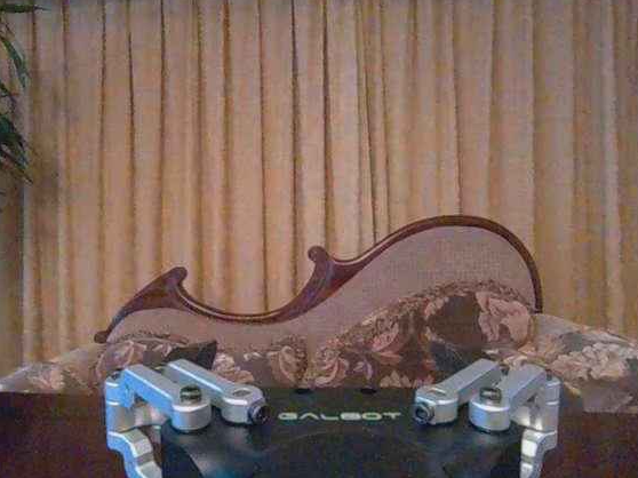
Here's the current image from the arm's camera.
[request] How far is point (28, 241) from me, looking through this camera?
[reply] ~2.340 meters
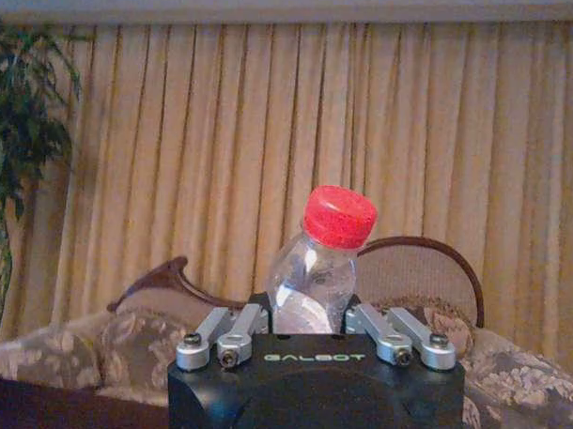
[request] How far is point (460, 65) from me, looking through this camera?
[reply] ~2.153 meters
